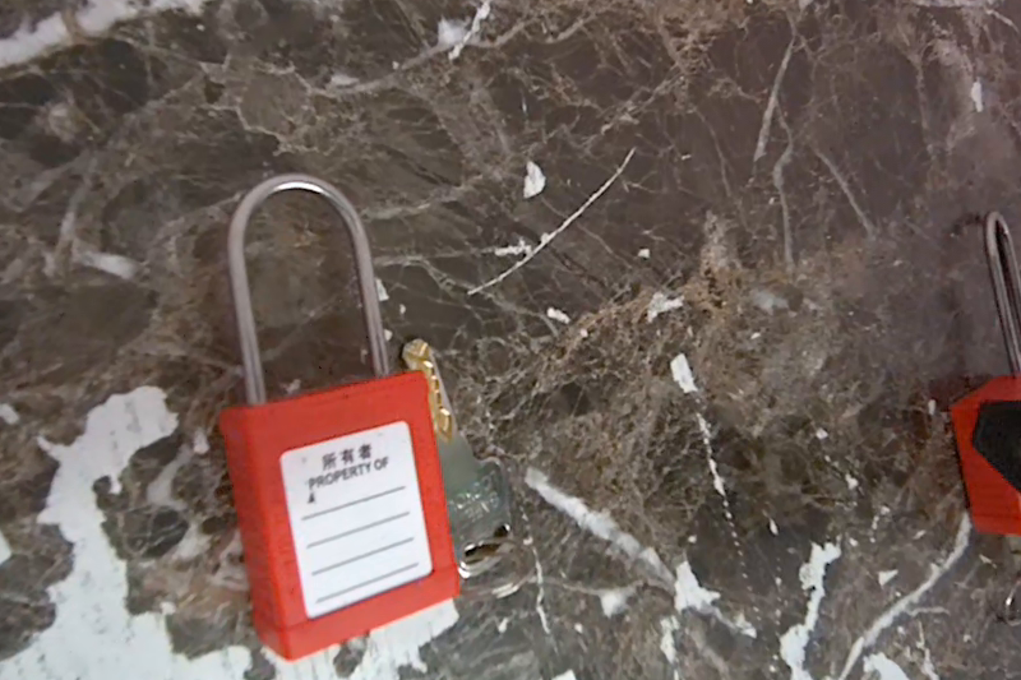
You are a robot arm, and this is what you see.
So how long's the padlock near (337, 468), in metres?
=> 0.091 m
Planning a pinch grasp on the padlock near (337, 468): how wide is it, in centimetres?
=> 4.0 cm
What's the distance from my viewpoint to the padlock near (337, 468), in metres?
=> 0.166 m
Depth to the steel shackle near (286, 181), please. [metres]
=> 0.173 m
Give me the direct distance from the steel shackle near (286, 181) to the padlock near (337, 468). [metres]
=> 0.055 m
